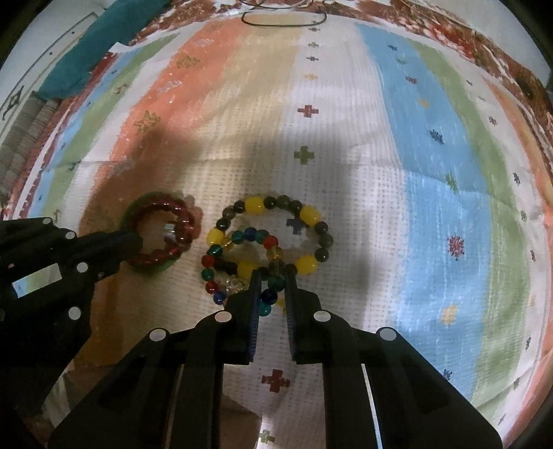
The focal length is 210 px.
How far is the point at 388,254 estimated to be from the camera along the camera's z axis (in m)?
0.135

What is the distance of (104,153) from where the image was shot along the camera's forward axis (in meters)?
0.190

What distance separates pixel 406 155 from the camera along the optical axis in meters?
0.157

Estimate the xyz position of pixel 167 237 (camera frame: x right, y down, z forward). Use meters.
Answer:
(-0.085, 0.009, 0.151)

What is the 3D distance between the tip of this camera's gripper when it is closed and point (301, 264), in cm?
2.2

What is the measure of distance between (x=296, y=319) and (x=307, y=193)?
0.325ft

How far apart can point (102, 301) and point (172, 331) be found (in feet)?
0.266

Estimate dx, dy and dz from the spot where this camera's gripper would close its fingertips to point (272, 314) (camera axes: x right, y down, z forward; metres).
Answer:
(-0.003, 0.022, 0.004)

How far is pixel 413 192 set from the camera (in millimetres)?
146

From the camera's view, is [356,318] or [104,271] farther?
[356,318]

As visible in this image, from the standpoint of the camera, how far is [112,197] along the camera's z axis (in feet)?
0.555

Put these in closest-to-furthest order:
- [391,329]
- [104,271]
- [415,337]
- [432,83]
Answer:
[391,329], [104,271], [415,337], [432,83]

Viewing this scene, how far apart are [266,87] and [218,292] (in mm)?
207

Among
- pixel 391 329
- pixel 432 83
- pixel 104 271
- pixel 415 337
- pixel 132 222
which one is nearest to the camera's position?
pixel 391 329

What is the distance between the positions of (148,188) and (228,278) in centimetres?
11.5

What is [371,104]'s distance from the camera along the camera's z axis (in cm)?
17.9

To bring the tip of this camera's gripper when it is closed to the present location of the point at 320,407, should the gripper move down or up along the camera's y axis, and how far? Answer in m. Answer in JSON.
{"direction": "down", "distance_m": 0.091}

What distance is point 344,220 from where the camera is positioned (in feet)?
0.480

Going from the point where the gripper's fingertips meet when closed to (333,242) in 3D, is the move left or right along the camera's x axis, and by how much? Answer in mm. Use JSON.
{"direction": "right", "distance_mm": 38}

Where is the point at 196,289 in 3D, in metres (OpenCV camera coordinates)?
(-0.058, 0.046, 0.142)

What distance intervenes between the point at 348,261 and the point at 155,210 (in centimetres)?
16.1

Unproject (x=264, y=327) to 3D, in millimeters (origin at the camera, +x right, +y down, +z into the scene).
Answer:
(-7, 68, 131)

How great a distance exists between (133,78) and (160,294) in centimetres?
37.6

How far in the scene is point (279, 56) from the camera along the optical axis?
0.714 feet

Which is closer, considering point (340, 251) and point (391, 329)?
point (391, 329)

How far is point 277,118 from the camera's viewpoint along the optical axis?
0.180 metres
